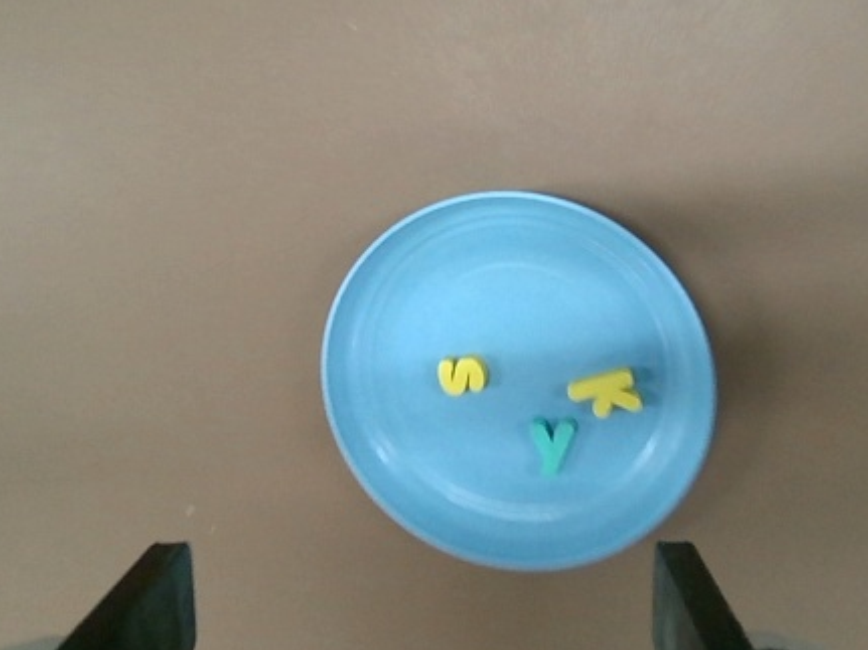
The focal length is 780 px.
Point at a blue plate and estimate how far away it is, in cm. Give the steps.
Pixel: (520, 280)
Endpoints: (323, 380), (713, 380)
Size in pixels = 713 - 323 = 390 px
Actual size ~ 19.6 cm
Distance from the camera = focal length * actual size / size in pixels = 780 * 19.6 / 390 = 39.2 cm
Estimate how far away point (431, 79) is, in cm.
39.0
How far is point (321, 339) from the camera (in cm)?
43.0
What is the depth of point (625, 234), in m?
0.357
